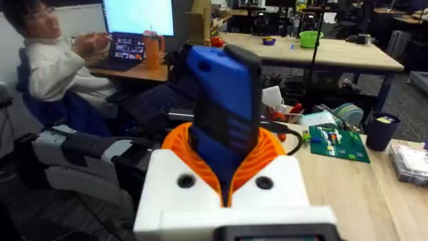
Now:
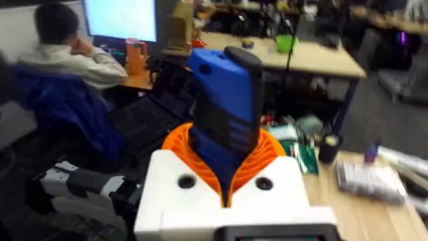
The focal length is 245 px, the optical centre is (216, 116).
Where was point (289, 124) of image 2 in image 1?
[326, 112]
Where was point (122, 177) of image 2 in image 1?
[129, 141]
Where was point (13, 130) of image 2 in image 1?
[32, 129]
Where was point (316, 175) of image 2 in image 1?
[367, 161]
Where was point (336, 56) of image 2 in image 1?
[366, 50]
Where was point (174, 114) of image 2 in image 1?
[194, 99]
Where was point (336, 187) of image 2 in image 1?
[394, 175]
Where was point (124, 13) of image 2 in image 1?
[141, 7]
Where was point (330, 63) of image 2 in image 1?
[360, 57]
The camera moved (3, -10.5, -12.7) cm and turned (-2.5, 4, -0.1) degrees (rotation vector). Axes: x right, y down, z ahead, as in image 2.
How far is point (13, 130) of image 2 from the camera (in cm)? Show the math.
Same point in image 1: (32, 129)
Lens distortion: small
Corrected for the turn = (32, 129) rotated by (2.5, -4, 0.1) degrees = (4, 118)
Shift in y = 118 - 130 = -12 px
Pixels from centre = 118 - 116 = 2 px
Depth = (focal length * move down - pixels from centre * move ahead) / shift = (245 * (-10.5) - 2 * (-12.7)) / (-12) = (-2572.5 - (-25.4)) / (-12) = -2547.1 / (-12) = 212.3 cm
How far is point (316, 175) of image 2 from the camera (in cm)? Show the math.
Same point in image 1: (367, 161)
Lens distortion: small
Corrected for the turn = (367, 161) rotated by (2.5, -4, 0.1) degrees = (343, 149)
Shift in x = 343 - 316 = 27 px
Pixels from centre = 343 - 216 = 127 px
Depth = (focal length * move right - pixels from centre * move ahead) / shift = (245 * 3 - 127 * (-12.7)) / 27 = (735 - (-1612.9)) / 27 = 2347.9 / 27 = 87.0 cm
